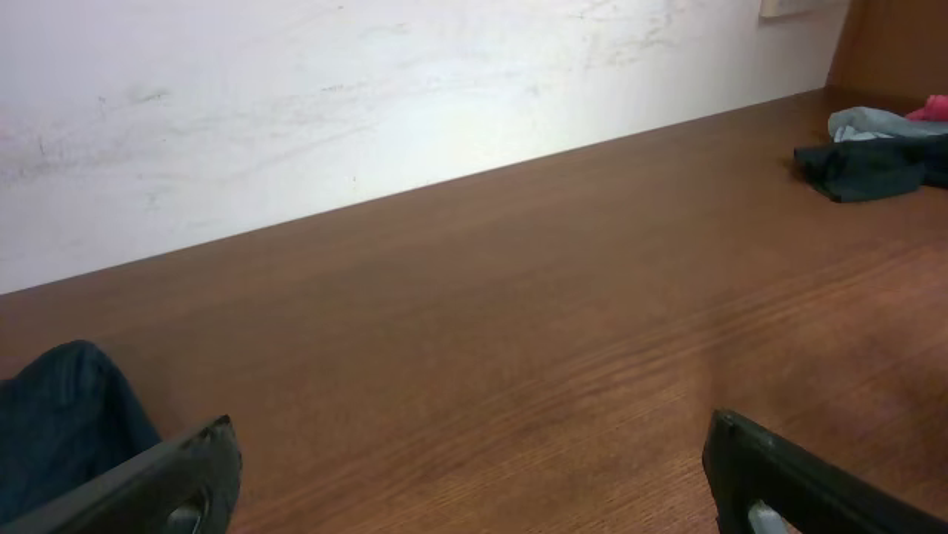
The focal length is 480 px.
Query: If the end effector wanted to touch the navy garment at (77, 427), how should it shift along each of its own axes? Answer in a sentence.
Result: Shift 238 millimeters left, 139 millimeters down and 142 millimeters forward.
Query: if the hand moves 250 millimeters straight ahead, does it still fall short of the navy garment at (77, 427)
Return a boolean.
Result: false
